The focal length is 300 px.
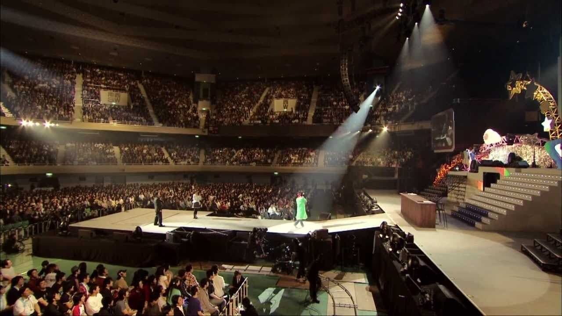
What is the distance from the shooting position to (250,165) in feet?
79.5

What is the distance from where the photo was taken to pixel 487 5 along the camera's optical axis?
13.3m

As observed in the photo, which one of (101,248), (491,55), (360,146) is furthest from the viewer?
(360,146)

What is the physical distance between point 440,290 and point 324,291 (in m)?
4.00

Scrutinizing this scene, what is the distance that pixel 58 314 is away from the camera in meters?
5.51

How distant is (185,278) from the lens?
6.42m

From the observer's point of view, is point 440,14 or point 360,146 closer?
point 440,14

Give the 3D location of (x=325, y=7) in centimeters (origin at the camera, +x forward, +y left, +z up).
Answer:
(1916, -281, 952)

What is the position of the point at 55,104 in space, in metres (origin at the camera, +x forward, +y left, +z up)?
(20.86, 15.53, 3.70)

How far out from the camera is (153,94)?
2639cm

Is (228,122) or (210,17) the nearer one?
(210,17)

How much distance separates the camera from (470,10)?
13.9 metres

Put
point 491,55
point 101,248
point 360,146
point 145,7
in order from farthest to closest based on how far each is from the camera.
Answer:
1. point 360,146
2. point 145,7
3. point 491,55
4. point 101,248

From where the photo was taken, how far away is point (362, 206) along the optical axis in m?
14.3

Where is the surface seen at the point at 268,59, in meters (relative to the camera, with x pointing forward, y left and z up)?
(23.72, 0.98, 7.70)

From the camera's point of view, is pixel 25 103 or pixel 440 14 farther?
pixel 25 103

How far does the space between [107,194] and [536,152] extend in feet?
66.0

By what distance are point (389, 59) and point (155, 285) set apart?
2162 centimetres

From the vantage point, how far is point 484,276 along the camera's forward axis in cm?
547

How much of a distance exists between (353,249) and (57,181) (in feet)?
65.4

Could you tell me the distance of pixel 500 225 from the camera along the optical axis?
8734 millimetres

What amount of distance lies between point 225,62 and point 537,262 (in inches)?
918

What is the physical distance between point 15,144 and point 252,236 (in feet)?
58.7
